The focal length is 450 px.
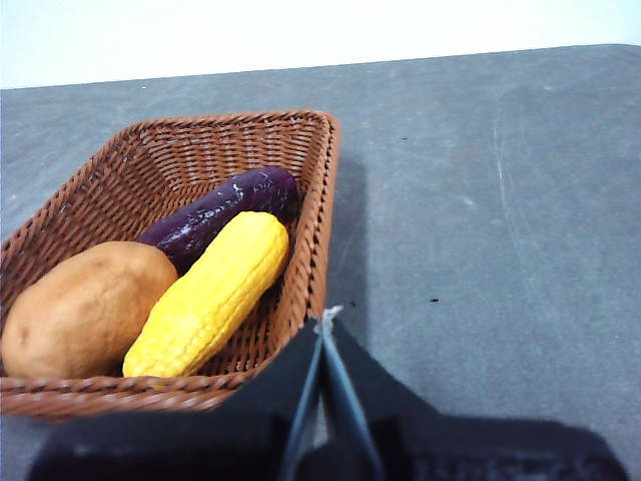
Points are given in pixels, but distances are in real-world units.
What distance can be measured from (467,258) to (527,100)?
11.82 inches

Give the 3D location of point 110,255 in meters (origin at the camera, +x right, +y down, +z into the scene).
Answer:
(-0.116, 0.009, 0.242)

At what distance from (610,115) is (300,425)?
0.528m

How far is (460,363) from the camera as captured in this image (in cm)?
25.6

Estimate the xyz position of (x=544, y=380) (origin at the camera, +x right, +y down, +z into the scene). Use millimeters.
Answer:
(116, 76, 244)

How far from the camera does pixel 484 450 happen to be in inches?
2.10

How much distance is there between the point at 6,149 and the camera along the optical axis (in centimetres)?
54.7

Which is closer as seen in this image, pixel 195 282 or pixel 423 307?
pixel 195 282

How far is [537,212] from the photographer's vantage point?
36.0 cm

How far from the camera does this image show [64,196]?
12.50 inches

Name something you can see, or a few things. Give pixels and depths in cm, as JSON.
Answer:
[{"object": "dark purple eggplant", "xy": [215, 214], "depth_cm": 31.1}, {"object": "yellow corn cob", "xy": [211, 291], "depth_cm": 24.2}, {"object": "tan potato", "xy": [85, 306], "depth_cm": 22.2}]

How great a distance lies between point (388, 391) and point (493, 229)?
0.288m

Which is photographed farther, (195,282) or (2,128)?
(2,128)

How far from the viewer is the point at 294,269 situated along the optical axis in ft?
0.818

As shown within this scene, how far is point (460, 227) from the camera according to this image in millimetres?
354

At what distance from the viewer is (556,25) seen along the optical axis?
66.0cm

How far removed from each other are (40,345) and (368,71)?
575 millimetres

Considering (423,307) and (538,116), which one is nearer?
(423,307)
